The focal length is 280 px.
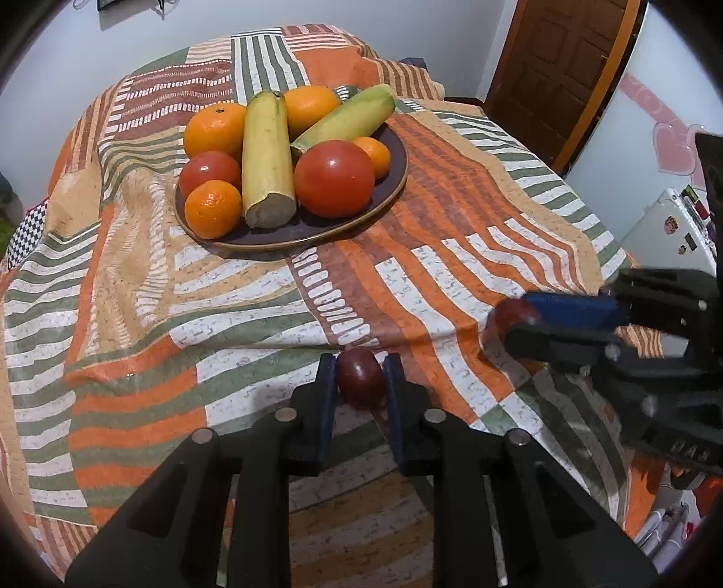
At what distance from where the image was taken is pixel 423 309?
139mm

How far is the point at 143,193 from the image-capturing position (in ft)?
0.57

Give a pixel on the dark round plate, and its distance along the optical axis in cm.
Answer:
[393, 181], 18.0 cm

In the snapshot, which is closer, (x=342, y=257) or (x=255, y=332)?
(x=255, y=332)

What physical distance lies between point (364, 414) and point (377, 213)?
0.12 metres

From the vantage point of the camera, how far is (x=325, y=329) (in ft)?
0.41

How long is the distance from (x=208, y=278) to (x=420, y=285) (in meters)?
0.13

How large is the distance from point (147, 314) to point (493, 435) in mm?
173

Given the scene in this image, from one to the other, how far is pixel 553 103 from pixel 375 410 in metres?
2.03

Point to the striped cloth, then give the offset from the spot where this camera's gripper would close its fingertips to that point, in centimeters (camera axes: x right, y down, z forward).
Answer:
(253,308), offset (-5.6, -2.6, 0.5)

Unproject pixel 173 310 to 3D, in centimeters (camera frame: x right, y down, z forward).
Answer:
(-10.6, 1.0, 12.9)

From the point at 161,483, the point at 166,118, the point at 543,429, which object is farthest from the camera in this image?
the point at 166,118

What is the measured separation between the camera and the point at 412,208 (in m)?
0.18

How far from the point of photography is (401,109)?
275mm

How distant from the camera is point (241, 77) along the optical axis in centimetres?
28.7

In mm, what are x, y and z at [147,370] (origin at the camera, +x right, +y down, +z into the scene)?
(-123, 45, 118)

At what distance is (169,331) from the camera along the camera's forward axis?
0.386ft

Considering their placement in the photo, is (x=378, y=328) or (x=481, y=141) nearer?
(x=378, y=328)

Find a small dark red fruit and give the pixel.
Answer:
[362,379]

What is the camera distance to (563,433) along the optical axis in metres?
0.10
